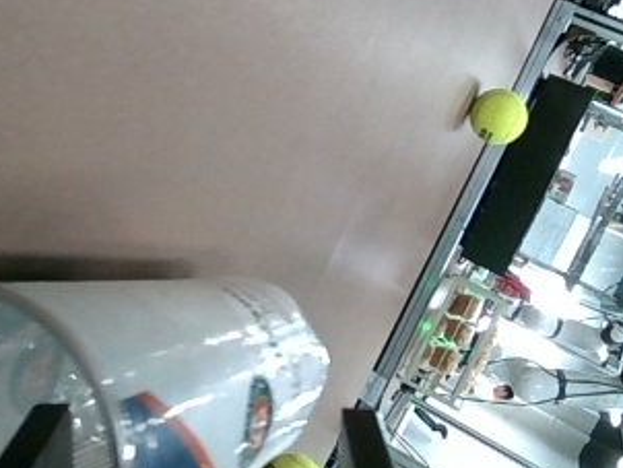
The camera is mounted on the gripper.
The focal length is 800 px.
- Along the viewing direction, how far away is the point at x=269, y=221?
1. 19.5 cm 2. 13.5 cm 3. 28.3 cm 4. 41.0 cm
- 4
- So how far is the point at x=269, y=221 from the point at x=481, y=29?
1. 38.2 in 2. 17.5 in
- 2
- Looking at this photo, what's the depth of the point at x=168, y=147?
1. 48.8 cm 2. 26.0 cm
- 2
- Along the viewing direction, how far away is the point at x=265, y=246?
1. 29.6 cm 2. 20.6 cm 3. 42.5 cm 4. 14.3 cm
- 3
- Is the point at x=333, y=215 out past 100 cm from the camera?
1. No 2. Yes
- 1
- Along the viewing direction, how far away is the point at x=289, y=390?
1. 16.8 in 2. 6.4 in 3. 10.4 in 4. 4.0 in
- 3
